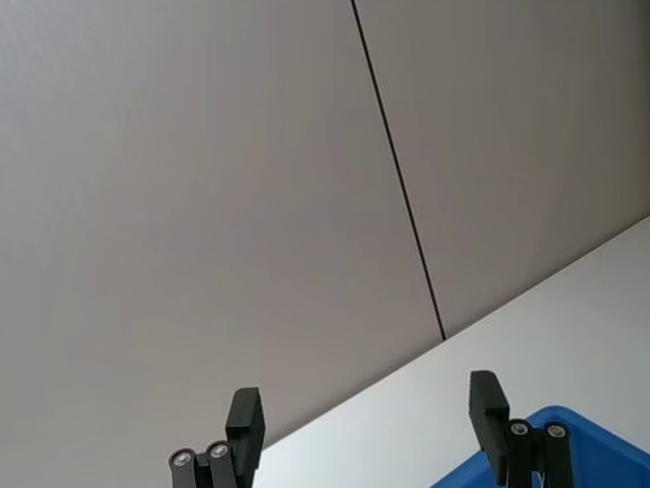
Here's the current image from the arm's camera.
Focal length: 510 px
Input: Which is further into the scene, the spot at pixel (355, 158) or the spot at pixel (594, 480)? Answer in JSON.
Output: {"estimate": "spot at pixel (355, 158)"}
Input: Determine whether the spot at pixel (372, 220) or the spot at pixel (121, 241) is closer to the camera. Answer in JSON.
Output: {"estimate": "spot at pixel (121, 241)"}
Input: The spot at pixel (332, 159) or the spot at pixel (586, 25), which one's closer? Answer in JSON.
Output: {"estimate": "spot at pixel (332, 159)"}
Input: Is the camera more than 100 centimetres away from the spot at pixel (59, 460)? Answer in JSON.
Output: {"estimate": false}
